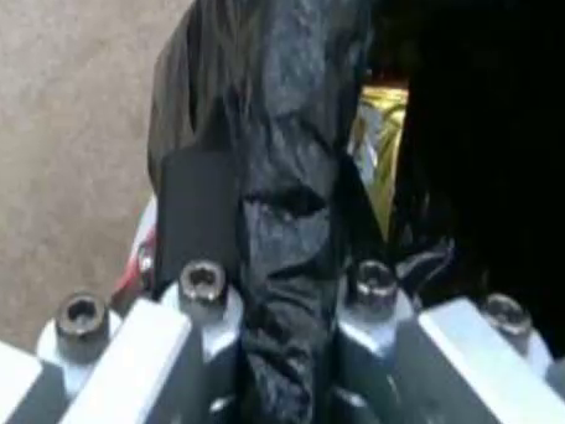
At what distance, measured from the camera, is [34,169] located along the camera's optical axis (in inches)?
19.23

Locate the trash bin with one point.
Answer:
(305,4)

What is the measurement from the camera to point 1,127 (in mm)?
498

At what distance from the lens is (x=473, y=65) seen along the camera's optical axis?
251mm

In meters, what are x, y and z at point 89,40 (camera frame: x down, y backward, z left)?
(-0.124, -0.558, 0.186)

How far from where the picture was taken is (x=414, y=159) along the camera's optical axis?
26.4 centimetres

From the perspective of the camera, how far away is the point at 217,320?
0.315ft

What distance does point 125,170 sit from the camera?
508mm

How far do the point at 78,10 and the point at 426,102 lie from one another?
0.424m

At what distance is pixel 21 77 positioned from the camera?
1.718 ft

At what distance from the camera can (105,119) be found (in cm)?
52.6

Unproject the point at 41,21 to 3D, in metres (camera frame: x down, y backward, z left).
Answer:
(-0.139, -0.556, 0.235)
